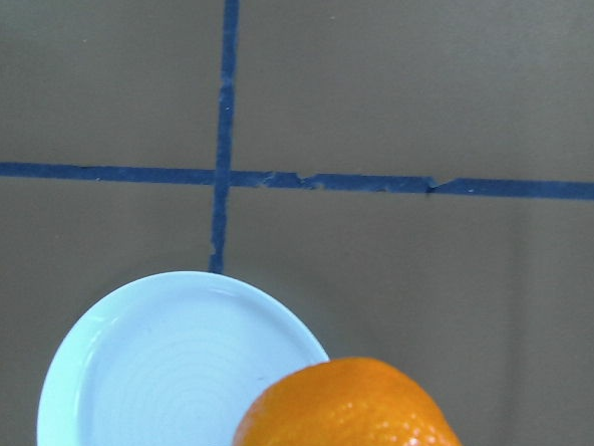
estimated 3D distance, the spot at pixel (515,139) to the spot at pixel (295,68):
5.2 inches.
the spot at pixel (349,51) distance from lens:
10.8 inches.
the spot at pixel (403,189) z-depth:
10.4 inches.
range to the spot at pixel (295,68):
11.0 inches.
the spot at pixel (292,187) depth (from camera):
10.9 inches.
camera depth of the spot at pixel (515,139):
10.0 inches.
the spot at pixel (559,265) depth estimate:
9.7 inches.
